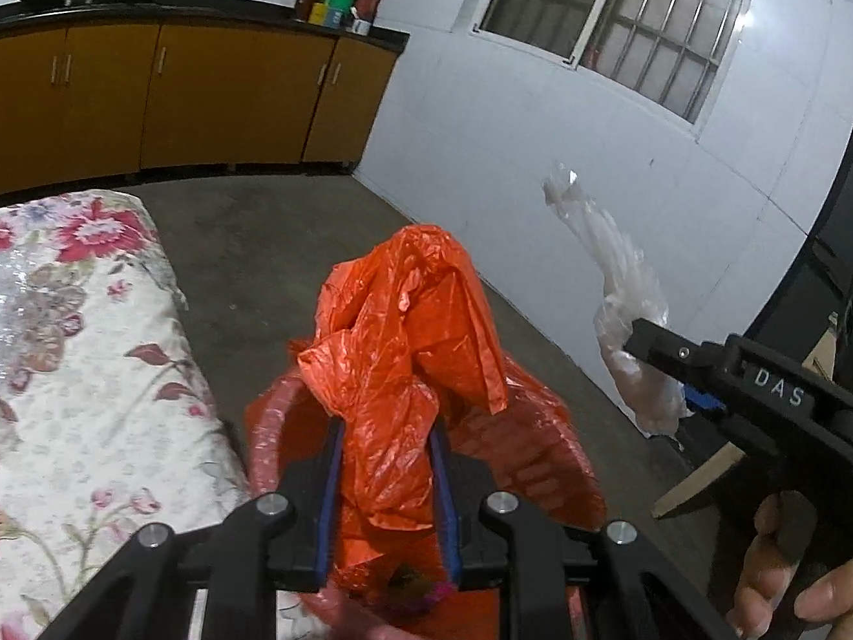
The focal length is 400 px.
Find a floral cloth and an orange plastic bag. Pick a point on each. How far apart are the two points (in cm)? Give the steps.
Floral cloth: at (115, 442), depth ≈ 18.9 cm
Orange plastic bag: at (406, 349), depth ≈ 11.8 cm
Difference across the image ≈ 17.8 cm
Depth difference = 18.9 - 11.8 = 7.1 cm
Straight-line distance = √(difference across the image² + depth difference²) = √(17.8² + 7.1²) = 19.2 cm
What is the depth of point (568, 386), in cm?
127.8
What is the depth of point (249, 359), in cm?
94.0
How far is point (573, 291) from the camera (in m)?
1.354
